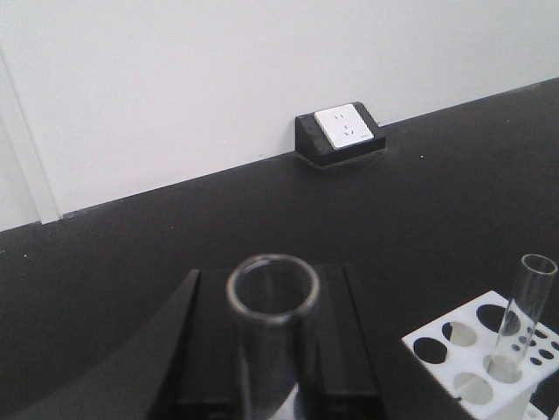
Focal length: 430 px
Which is nearer to us in this shot, the white socket at pixel <345, 126> or the white rack at pixel <447, 367>? Reply in plain English.
=> The white rack is in front.
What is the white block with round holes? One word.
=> Rack
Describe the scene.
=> A black tabletop stands against a plain white wall, with a power socket box at its far edge. Dark gripper fingers in the foreground have a tube-like object with a round rim between them. To the right, a clear tube stands in a white rack with round holes.
Given 20 cm, is the tube at pixel <272, 359> nearer the camera than that? Yes or no?
=> yes
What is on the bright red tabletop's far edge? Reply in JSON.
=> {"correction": "the tabletop is black, not bright red", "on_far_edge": "a black box with a white socket panel"}
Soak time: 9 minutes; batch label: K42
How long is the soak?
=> 9 minutes
